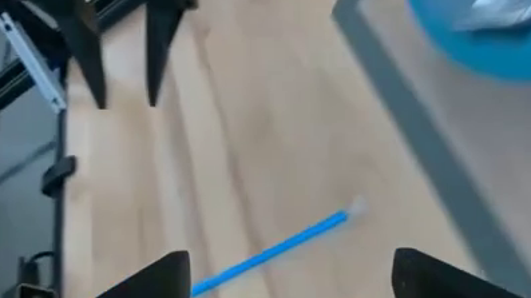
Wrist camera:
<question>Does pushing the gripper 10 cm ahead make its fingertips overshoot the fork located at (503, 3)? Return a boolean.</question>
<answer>false</answer>
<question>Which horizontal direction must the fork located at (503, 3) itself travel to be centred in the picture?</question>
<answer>left</answer>
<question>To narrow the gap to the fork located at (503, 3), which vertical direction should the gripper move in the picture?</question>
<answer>up</answer>
